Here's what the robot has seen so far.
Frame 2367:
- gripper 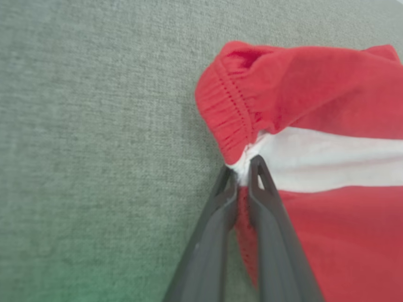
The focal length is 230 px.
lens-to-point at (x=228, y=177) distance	0.090 m.
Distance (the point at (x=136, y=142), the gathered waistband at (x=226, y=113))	0.039 m.
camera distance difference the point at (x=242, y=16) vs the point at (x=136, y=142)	0.044 m.
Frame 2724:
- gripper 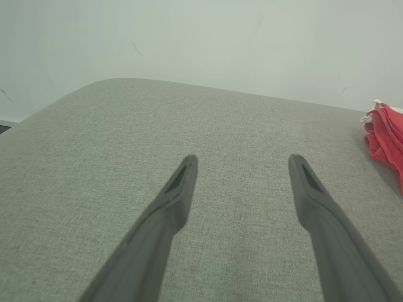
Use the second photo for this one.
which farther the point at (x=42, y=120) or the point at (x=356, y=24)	The point at (x=356, y=24).
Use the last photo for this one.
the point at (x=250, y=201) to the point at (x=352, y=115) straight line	0.320 m.
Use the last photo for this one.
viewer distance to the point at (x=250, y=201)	0.220 m.
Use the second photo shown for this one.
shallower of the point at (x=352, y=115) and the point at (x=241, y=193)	The point at (x=241, y=193).
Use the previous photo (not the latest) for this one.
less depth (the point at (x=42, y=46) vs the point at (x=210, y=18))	The point at (x=42, y=46).
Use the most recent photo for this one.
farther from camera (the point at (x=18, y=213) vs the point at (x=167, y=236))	The point at (x=18, y=213).
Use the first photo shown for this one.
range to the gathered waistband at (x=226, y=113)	0.089 m.
